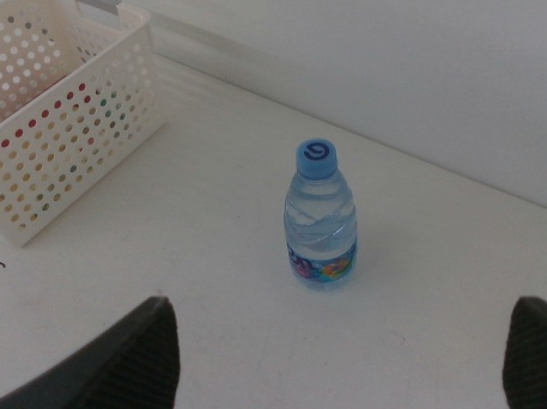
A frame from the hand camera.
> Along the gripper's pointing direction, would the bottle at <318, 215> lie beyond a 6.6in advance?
yes
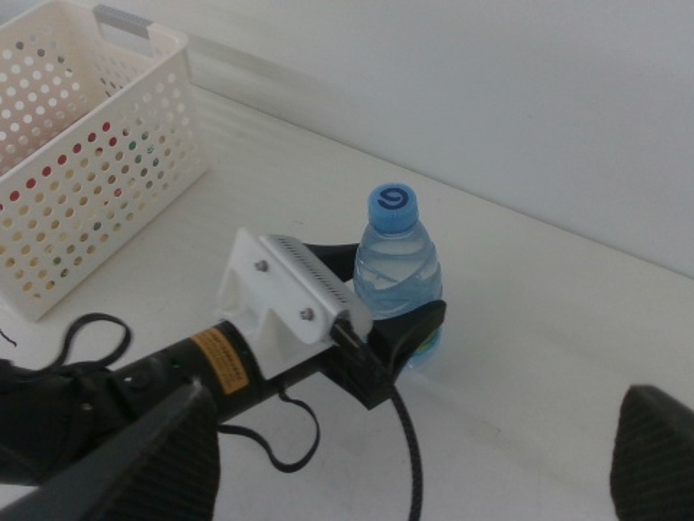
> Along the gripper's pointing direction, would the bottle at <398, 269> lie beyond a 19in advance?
no
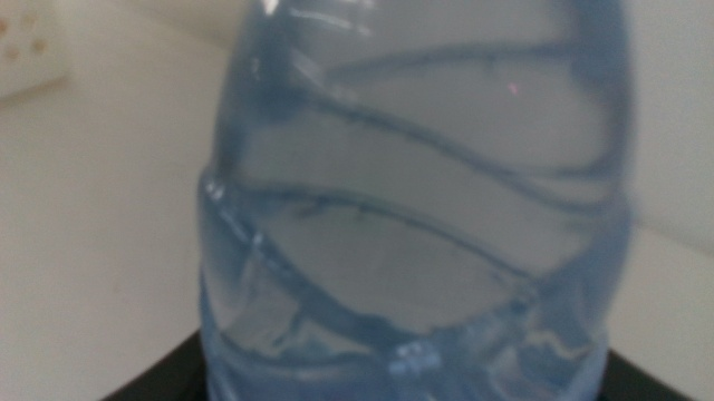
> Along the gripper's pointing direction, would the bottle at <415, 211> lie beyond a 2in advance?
yes
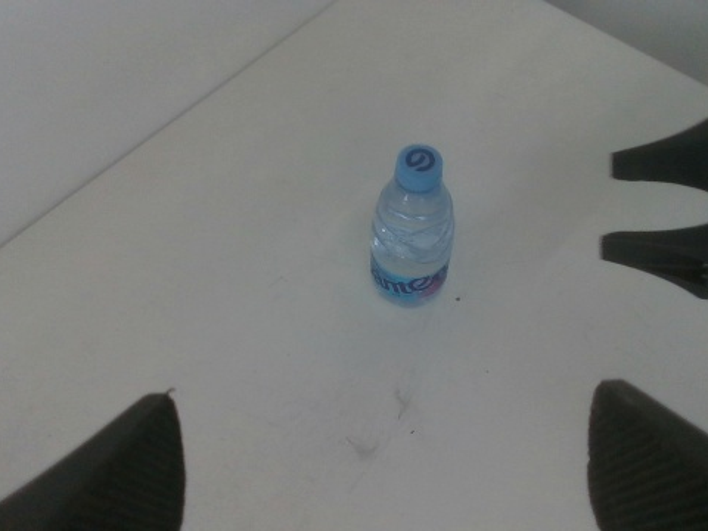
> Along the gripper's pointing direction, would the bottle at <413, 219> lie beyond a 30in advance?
no
